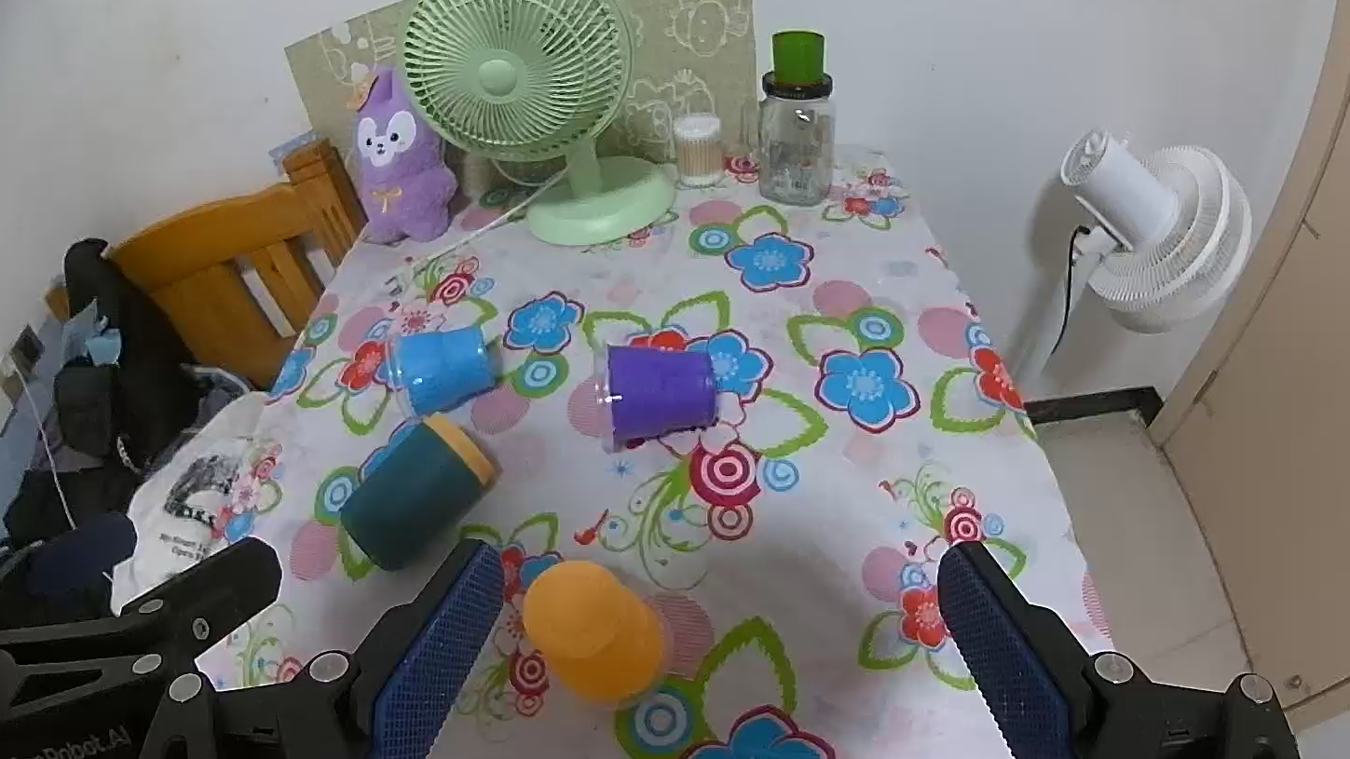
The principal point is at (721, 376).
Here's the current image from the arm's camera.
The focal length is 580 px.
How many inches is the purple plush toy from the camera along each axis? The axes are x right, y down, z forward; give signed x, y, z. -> [-15.1, -9.5, 23.5]
